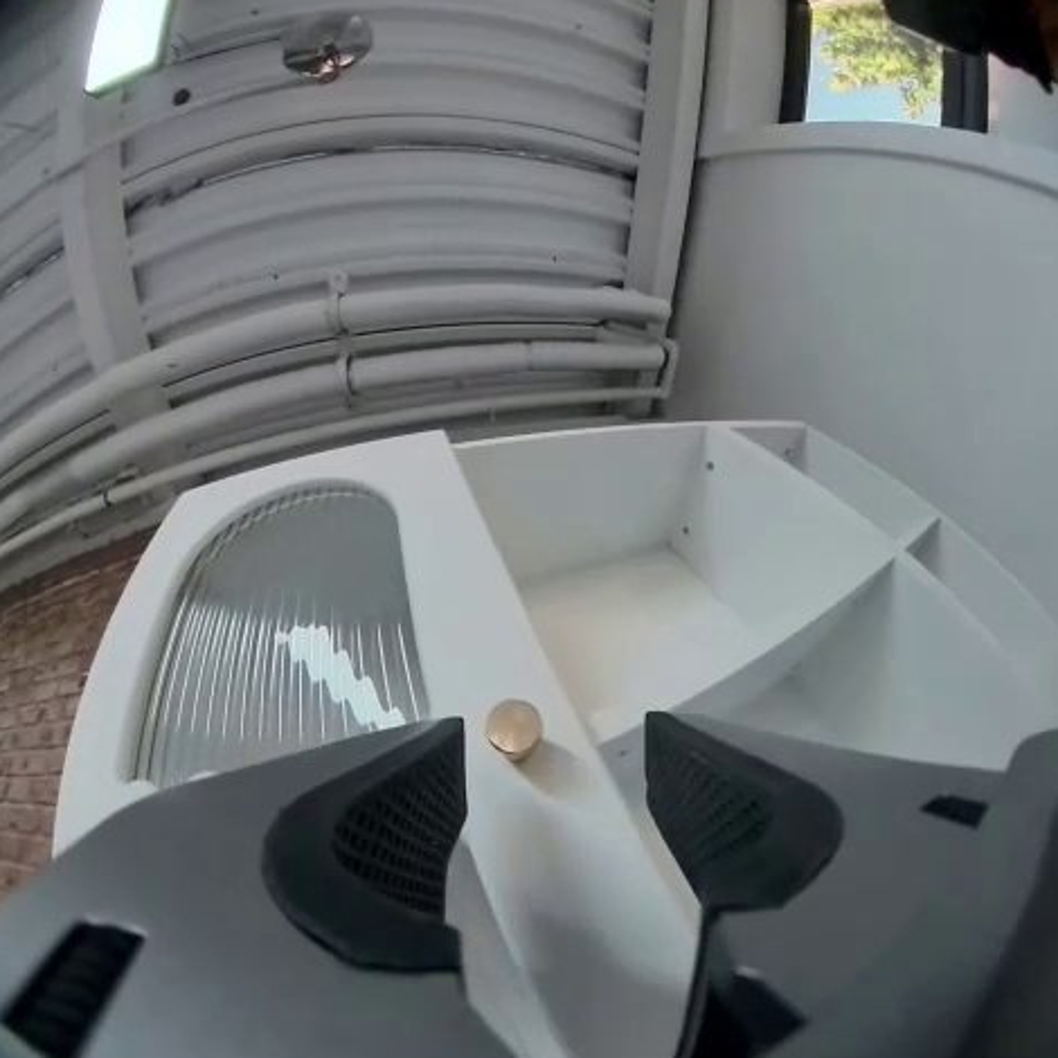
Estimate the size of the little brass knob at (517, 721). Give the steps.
Actual span ≈ 2.1 cm
Endpoints: (497, 753), (530, 704)
Apparent span = sqrt((530 - 497)^2 + (753 - 704)^2) = 59 px
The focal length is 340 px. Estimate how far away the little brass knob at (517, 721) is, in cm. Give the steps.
Depth = focal length * actual span / apparent span = 340 * 2.1 / 59 = 12.1 cm
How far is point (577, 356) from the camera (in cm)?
93.4
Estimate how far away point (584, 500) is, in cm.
48.4
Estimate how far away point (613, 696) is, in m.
0.416
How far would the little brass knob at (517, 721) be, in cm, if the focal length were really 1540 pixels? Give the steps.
Depth = focal length * actual span / apparent span = 1540 * 2.1 / 59 = 54.8 cm
